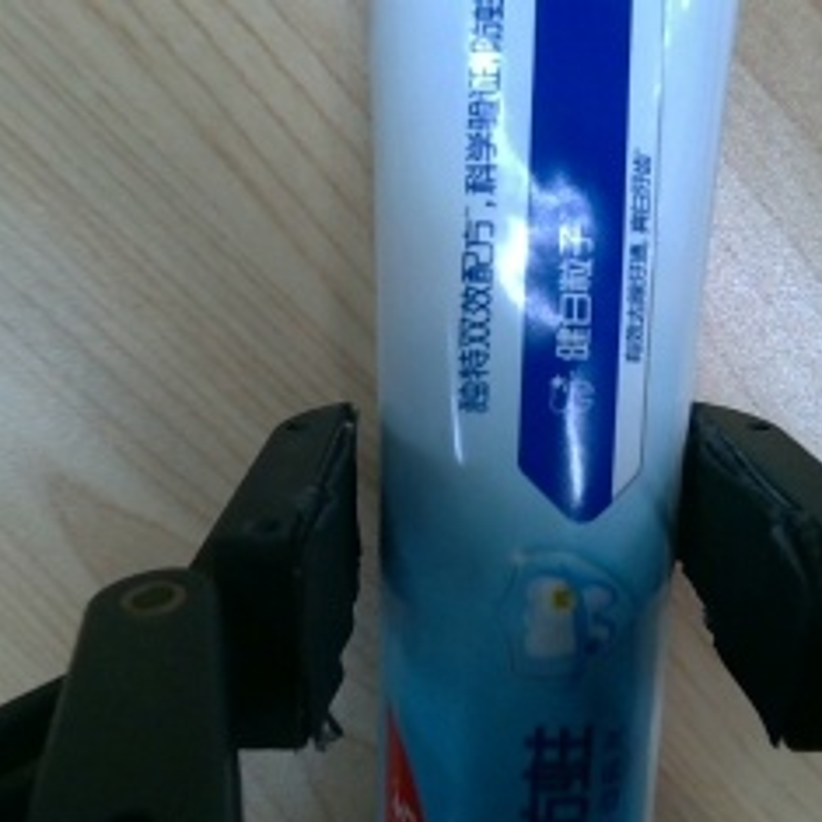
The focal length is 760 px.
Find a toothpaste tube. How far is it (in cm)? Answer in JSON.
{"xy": [543, 96], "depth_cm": 7.0}
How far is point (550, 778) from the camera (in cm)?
8.0
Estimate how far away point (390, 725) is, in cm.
8.7
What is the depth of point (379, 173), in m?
0.08
